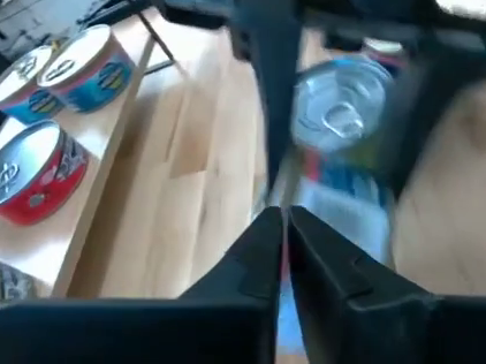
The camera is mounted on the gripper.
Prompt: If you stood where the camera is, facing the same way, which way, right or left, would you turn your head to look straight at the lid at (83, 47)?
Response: left

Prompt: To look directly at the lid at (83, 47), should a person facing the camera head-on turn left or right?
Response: right

